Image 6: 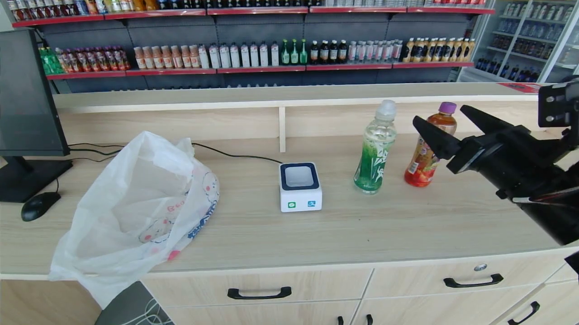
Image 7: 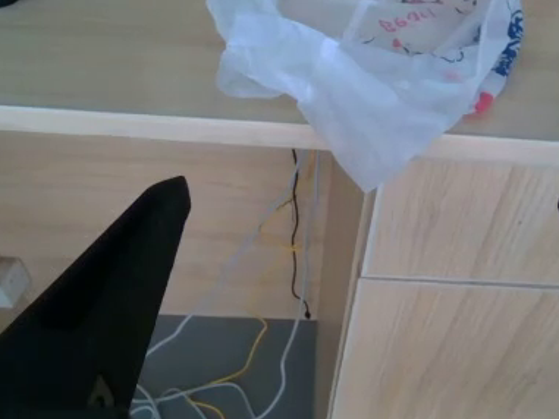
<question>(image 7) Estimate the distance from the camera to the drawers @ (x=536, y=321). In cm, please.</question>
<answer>Around 41.9 centimeters.</answer>
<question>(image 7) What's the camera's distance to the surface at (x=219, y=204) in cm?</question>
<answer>Around 98.5 centimeters.</answer>
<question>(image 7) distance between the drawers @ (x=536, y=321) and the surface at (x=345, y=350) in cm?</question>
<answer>Around 18.5 centimeters.</answer>
